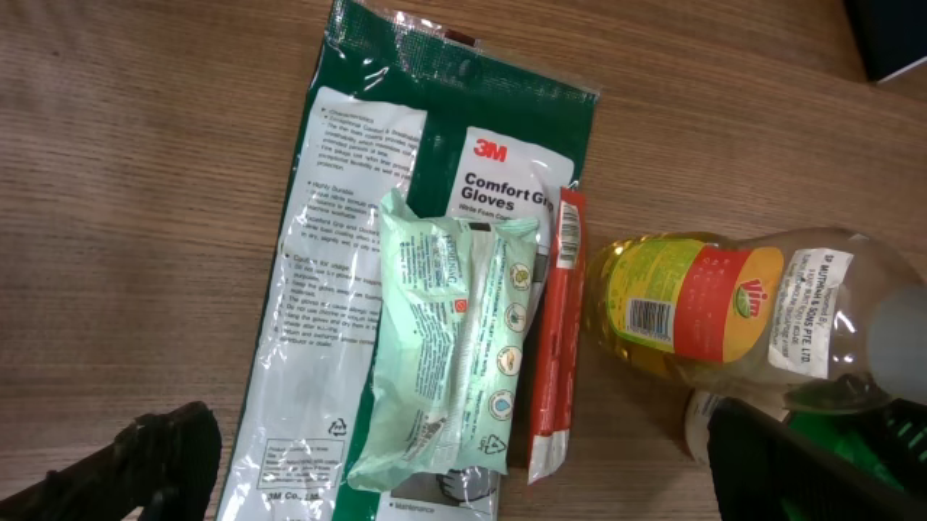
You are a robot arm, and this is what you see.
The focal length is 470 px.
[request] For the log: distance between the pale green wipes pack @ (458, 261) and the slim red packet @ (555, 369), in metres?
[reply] ~0.080 m.
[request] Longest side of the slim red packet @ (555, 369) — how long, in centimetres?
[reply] ~14.3 cm.
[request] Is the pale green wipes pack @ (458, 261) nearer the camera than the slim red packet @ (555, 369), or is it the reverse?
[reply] The pale green wipes pack.
